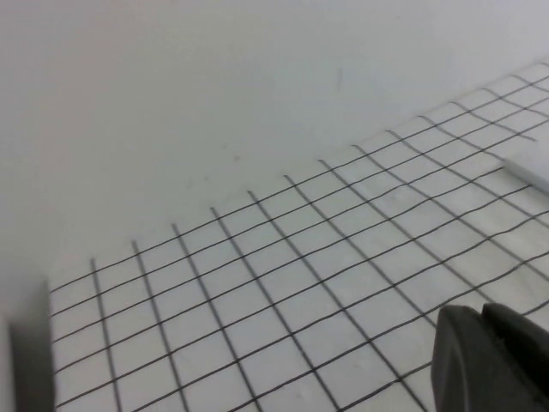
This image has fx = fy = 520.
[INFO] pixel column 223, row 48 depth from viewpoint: 522 mm
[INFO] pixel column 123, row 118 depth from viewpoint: 523 mm
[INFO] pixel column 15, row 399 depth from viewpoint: 509 mm
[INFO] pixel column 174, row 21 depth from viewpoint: 490 mm
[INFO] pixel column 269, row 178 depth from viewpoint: 630 mm
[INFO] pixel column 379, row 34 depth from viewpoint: 584 mm
